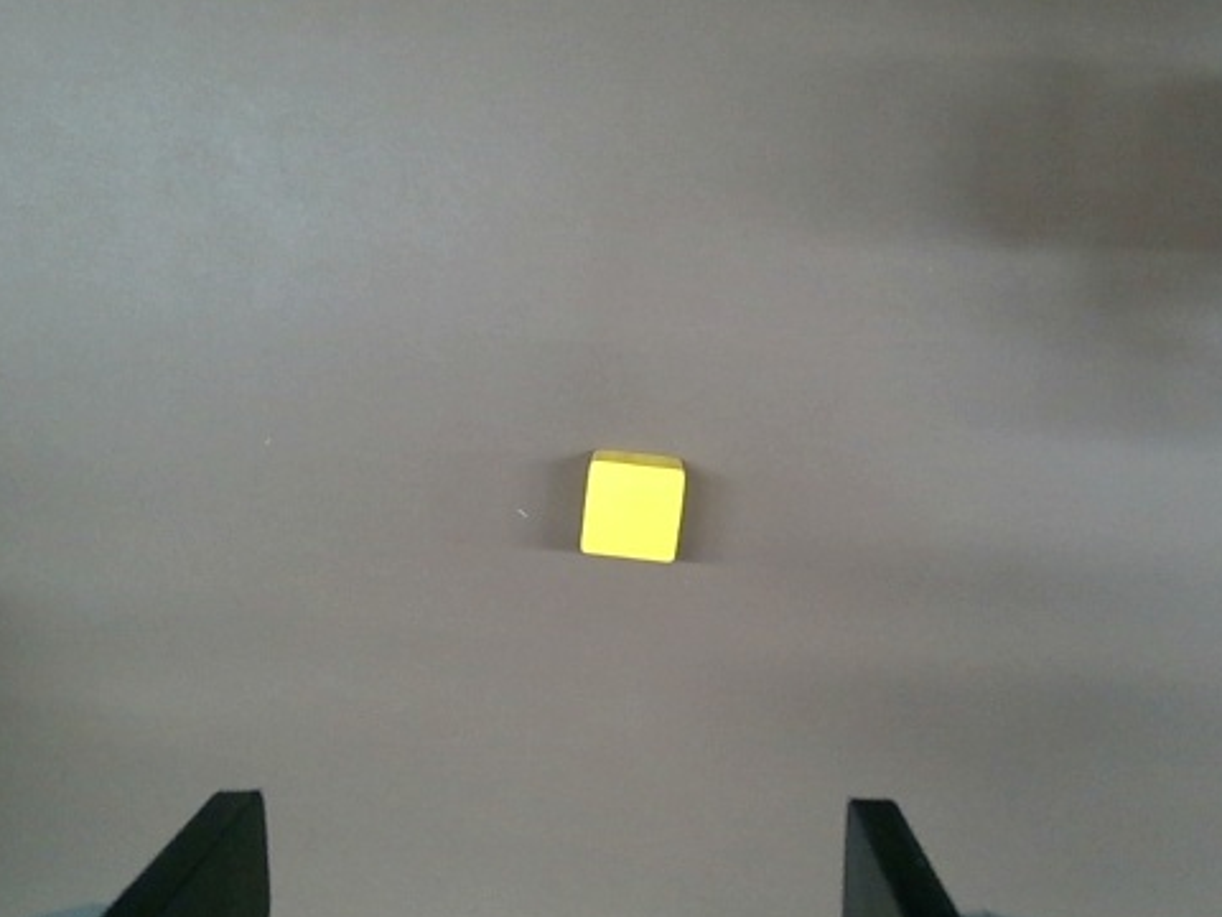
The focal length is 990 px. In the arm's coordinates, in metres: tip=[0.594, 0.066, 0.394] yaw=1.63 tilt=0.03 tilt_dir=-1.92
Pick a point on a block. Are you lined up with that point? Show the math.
Block: at (635, 508)
Going straight down, the gripper lands at: (619, 510)
Offset right in the image ≈ 0.008 m
Offset up in the image ≈ 0.002 m
Image right, in the arm's axes = (cos(yaw), sin(yaw)) = (cos(1.63), sin(1.63)) = (-0.059, 0.998)
Image up, in the arm's axes = (-sin(yaw), cos(yaw)) = (-0.998, -0.059)
Move = offset right · image right + offset up · image up = 0.008 · (-0.059, 0.998) + 0.002 · (-0.998, -0.059) = (-0.002, 0.008) m
New position = tip + move = (0.594, 0.066) + (-0.002, 0.008) = (0.592, 0.074) m
Distance to move = √((-0.002)² + 0.008²) = 0.008 m
Lined up (within 0.02 m)? 0.008 < 0.02, so yes
